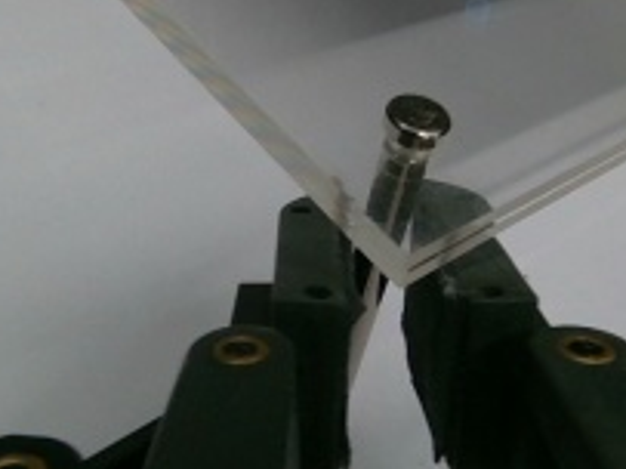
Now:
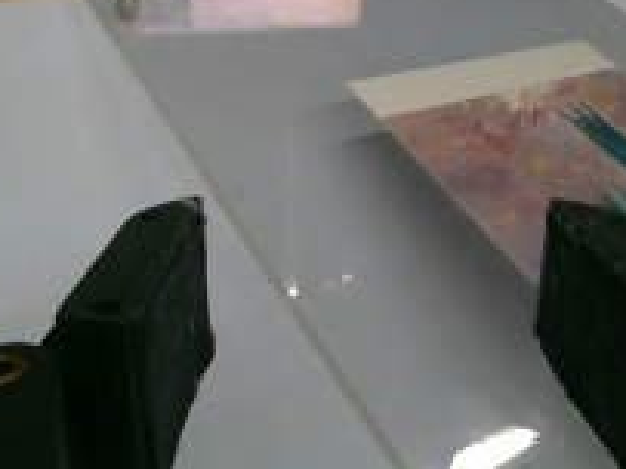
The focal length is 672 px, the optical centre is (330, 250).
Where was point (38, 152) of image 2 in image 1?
out of view
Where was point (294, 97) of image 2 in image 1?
out of view
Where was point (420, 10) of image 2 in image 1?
out of view
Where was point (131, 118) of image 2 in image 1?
out of view
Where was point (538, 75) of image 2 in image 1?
out of view
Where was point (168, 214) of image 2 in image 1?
on the gripper
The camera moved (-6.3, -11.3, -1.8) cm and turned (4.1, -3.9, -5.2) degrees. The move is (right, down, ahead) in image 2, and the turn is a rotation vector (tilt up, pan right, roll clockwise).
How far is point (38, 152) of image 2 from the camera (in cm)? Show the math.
Match in image 1: out of view, so can't triangulate
Depth ≈ 21.5 cm
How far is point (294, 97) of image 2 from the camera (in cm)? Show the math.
Match in image 1: out of view, so can't triangulate
Depth ≈ 26.4 cm
